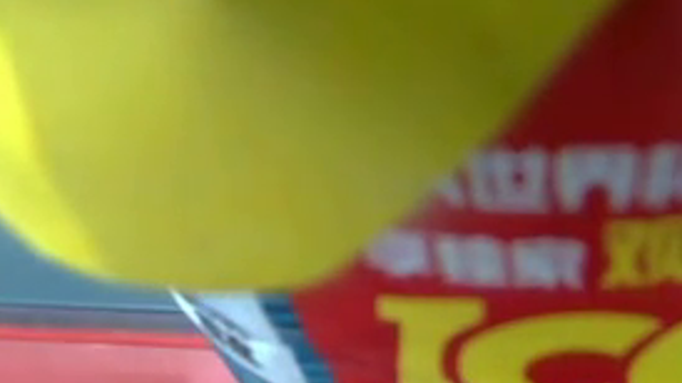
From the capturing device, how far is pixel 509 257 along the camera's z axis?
1.43 inches

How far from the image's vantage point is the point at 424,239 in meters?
0.04

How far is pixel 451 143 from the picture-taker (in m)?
0.03

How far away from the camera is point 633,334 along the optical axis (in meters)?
0.04

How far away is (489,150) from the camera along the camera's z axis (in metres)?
0.03

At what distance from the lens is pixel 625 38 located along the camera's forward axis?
31mm

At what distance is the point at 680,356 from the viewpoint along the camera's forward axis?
0.04 metres

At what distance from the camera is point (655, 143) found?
3.2 centimetres

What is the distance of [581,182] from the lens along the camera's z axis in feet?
0.11
